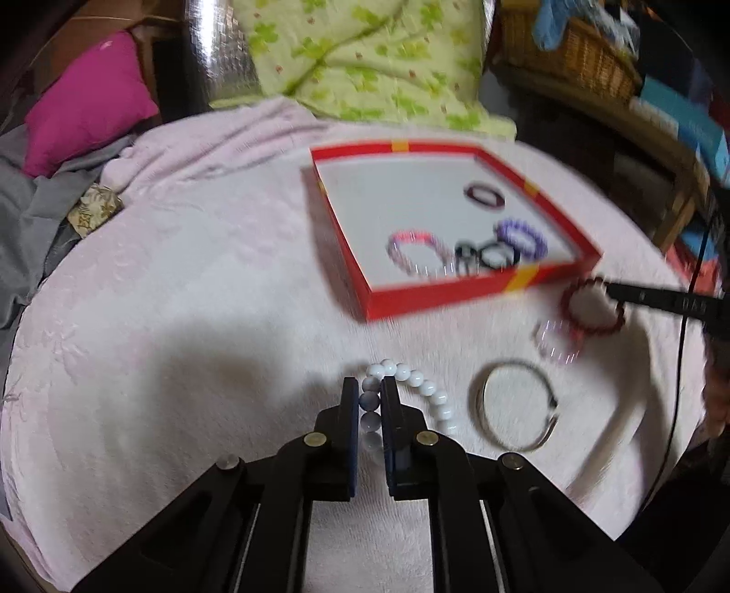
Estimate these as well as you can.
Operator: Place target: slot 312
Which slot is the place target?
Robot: Slot 312
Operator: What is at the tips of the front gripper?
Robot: It is a bracelet of white beads.
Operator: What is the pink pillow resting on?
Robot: The pink pillow is resting on gray fabric.
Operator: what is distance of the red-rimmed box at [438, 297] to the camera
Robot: Approximately 18cm
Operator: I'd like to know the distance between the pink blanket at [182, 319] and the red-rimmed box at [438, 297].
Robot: Approximately 19cm
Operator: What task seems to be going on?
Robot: Putting bracelets into a tray.
